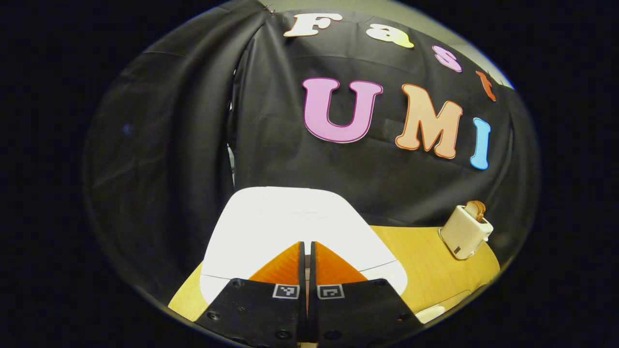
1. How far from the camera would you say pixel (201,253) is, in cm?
51.3 cm
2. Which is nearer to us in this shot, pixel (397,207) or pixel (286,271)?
pixel (286,271)
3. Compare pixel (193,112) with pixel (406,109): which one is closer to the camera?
pixel (193,112)
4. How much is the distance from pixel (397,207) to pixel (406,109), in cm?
49.6 cm
